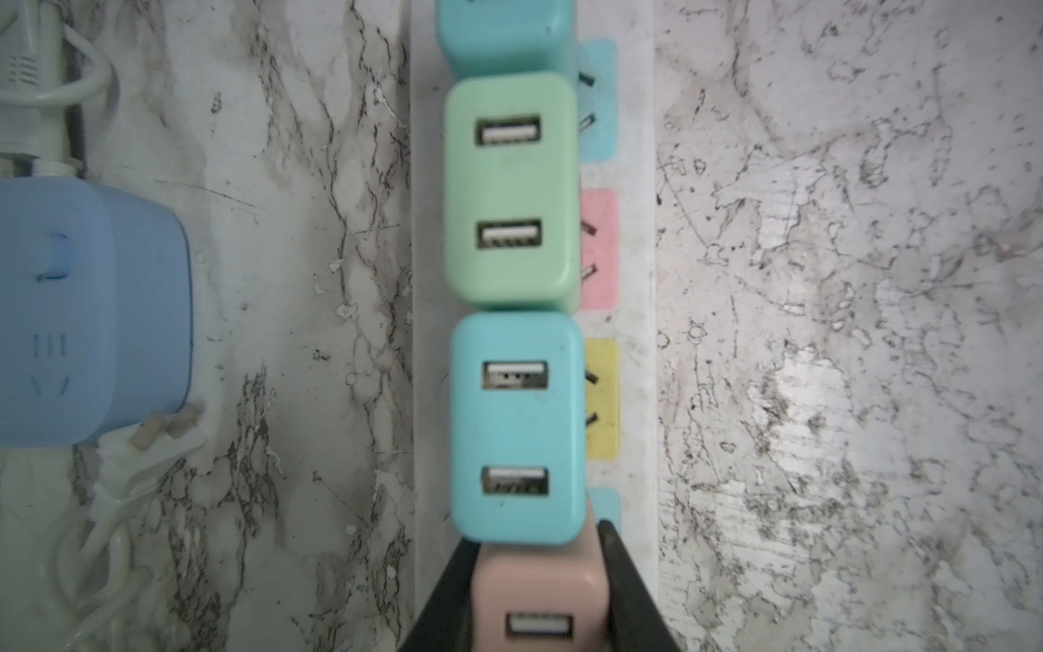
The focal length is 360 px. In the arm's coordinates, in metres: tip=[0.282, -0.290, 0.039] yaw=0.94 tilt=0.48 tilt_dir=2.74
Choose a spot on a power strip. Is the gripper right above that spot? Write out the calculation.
Power strip: pixel (614, 318)
Where the gripper would land: (533, 538)
Offset right in the image ≈ 0.021 m
Offset up in the image ≈ 0.054 m
Image right, in the arm's axes = (cos(yaw), sin(yaw)) = (cos(0.94), sin(0.94)) = (0.590, 0.808)
Image up, in the arm's axes = (-sin(yaw), cos(yaw)) = (-0.808, 0.590)
Move = offset right · image right + offset up · image up = 0.021 · (0.590, 0.808) + 0.054 · (-0.808, 0.590) = (-0.031, 0.049) m
Target = tip + move = (0.282, -0.290) + (-0.031, 0.049) = (0.251, -0.241) m
Distance to move = √((-0.031)² + 0.049²) = 0.058 m
Lined up (within 0.02 m)? 0.058 ≥ 0.02, so no
